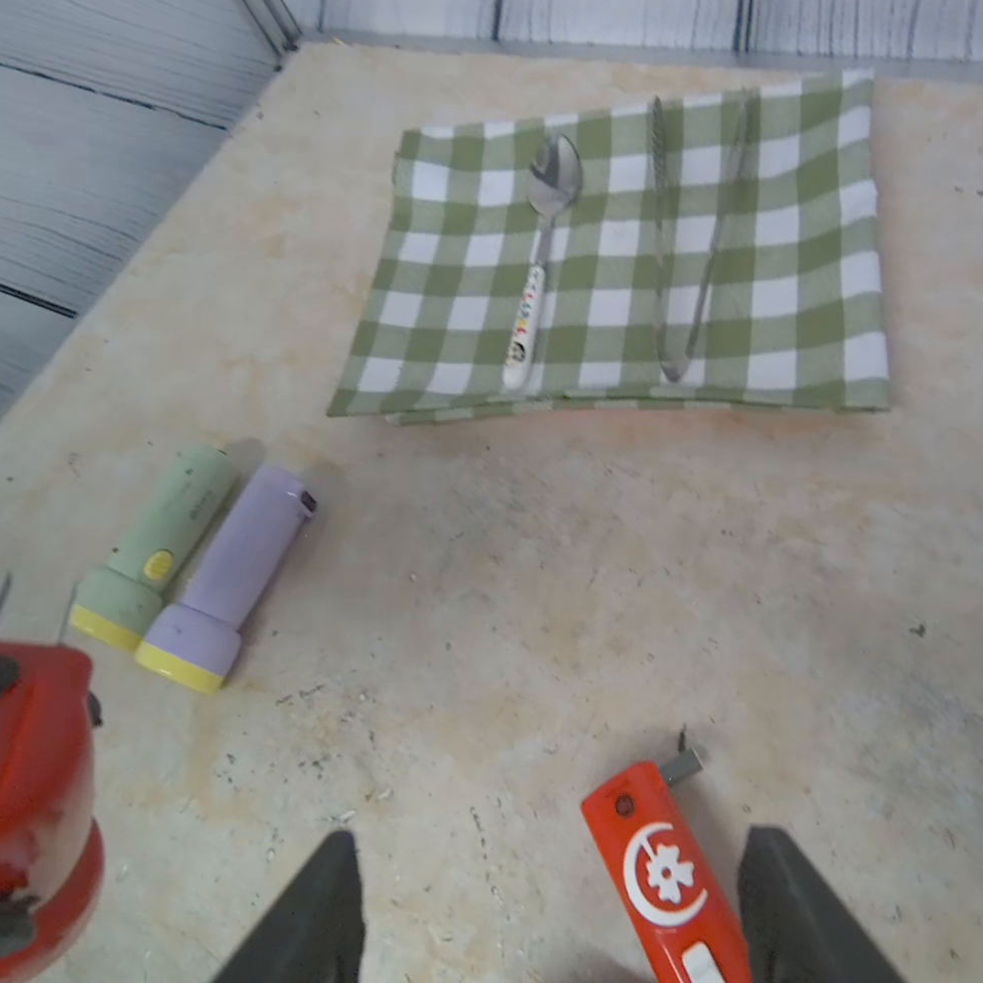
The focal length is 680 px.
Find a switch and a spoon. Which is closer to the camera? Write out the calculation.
Switch: pixel (694, 958), depth ≈ 23.1 cm
Spoon: pixel (553, 169), depth ≈ 43.0 cm
Comparison: 23.1 < 43.0
Closer to the camera: switch
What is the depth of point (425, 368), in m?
0.414
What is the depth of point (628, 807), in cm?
26.1
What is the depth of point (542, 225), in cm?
43.6
